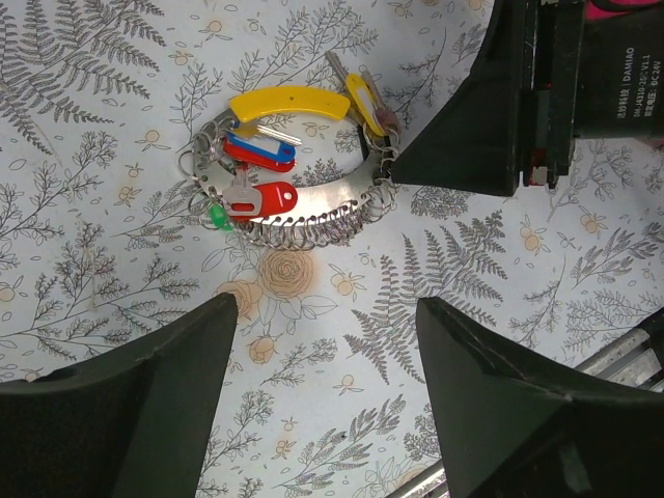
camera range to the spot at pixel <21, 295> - 25.1 cm
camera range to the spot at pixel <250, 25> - 28.1 cm
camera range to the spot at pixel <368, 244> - 29.4 cm
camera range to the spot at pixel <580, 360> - 32.6 cm
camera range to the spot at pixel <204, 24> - 27.5 cm
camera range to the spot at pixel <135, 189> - 26.5 cm
